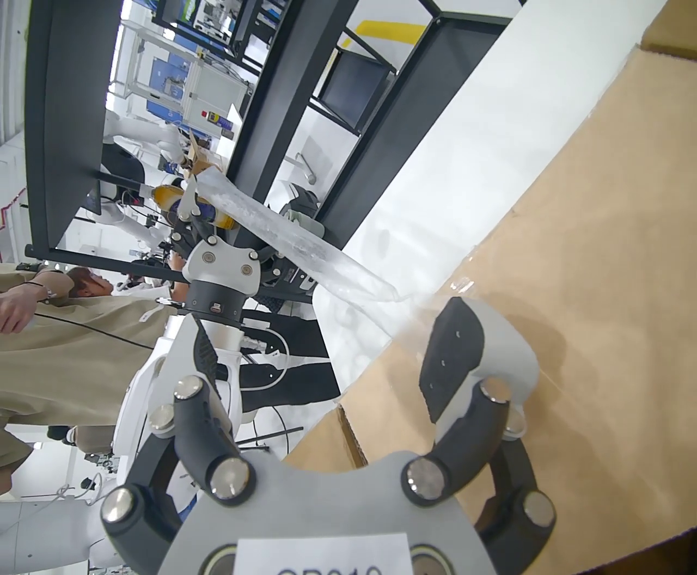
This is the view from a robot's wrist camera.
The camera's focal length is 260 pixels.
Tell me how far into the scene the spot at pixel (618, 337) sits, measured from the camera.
3.3 inches from the camera.

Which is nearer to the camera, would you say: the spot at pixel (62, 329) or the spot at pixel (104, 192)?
The spot at pixel (62, 329).

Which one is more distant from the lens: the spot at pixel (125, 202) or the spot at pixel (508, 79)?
It's the spot at pixel (125, 202).

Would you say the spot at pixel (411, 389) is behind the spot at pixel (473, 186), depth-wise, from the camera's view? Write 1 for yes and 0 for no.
0

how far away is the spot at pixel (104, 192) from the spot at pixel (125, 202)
They're about 3.4 inches apart.

